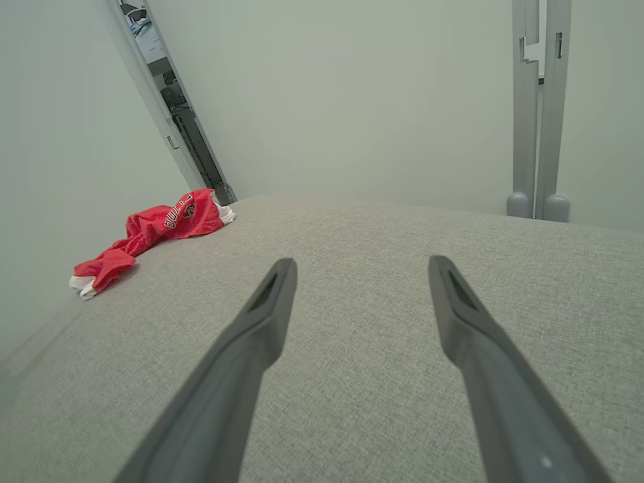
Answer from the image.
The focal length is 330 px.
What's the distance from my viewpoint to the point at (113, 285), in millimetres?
462 millimetres
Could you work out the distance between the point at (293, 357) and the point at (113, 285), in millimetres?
336 millimetres
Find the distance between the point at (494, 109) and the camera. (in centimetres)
56.0 centimetres
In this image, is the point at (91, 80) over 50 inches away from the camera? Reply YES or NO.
NO
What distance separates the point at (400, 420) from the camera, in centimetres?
18.0 centimetres
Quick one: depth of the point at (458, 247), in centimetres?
30.1 centimetres
